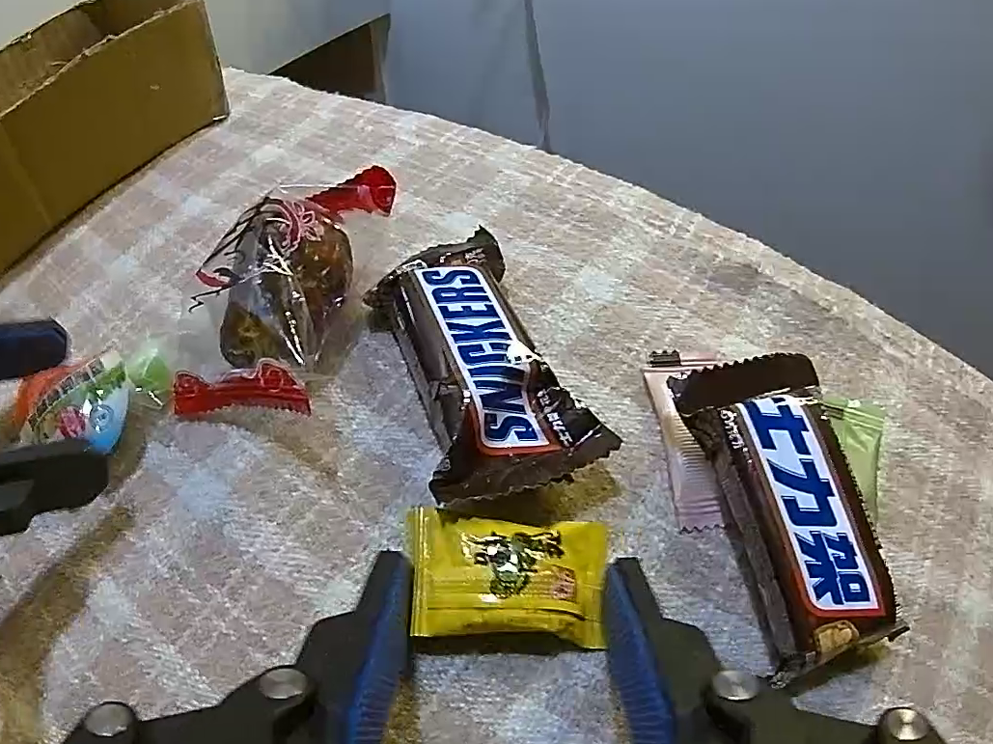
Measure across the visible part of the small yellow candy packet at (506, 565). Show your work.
Physical size ≈ 2.4 cm
Edges: (503, 634), (509, 522)
Size in the image = √((509 - 503)² + (634 - 522)²) = 112 px
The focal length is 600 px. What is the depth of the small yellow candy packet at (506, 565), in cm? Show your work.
Depth = focal length × physical size / size in the image = 600 × 2.4 / 112 = 12.9 cm
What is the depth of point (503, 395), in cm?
13.1
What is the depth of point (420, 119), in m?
0.226
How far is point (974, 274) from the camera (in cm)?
44.8
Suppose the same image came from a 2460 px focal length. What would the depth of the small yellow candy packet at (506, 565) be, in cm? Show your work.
Depth = focal length × physical size / size in the image = 2460 × 2.4 / 112 = 52.7 cm
